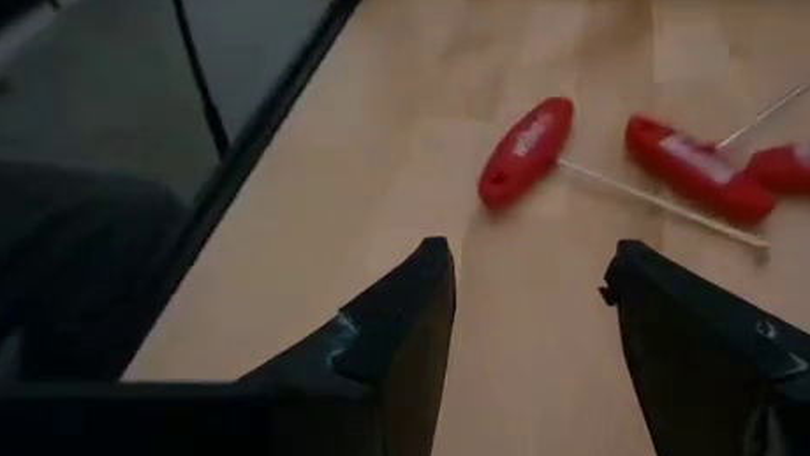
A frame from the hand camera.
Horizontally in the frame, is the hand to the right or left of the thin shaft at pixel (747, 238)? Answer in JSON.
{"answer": "left"}
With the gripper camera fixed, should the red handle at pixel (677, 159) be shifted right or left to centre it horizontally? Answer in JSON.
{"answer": "left"}
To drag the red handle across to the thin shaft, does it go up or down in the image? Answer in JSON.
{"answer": "down"}
